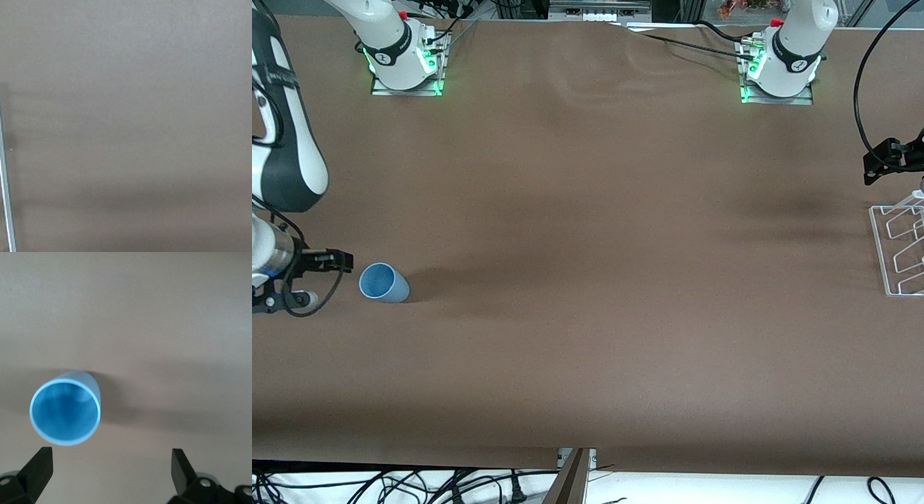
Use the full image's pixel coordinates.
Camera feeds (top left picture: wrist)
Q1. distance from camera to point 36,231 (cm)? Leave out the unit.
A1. 56

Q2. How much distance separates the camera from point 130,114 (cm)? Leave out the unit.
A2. 53

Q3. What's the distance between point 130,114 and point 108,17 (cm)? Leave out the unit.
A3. 11

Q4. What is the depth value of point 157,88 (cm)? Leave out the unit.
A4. 52

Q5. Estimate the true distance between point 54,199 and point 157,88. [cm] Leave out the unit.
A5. 18

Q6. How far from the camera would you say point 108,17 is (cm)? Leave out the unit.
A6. 52

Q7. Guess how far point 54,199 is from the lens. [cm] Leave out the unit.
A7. 55

